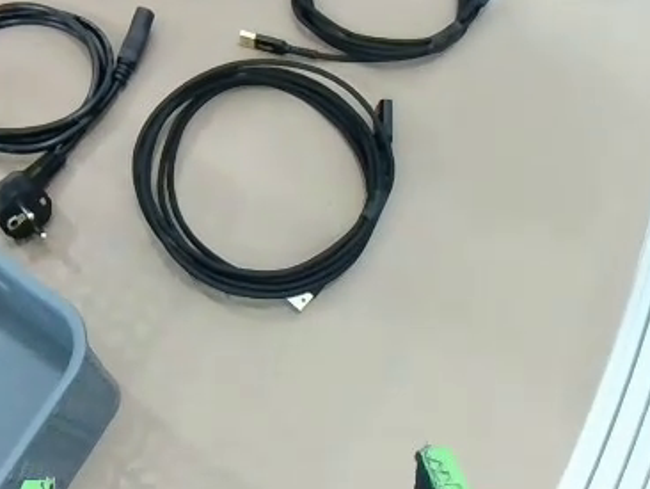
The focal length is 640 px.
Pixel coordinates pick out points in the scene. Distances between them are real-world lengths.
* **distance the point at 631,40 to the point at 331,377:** 40.6 cm.
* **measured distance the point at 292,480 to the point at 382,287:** 13.2 cm.
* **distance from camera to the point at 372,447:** 36.4 cm.
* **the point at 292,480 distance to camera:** 35.2 cm.
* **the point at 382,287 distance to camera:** 40.2 cm.
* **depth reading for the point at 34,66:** 43.9 cm.
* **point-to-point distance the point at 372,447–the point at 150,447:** 13.1 cm.
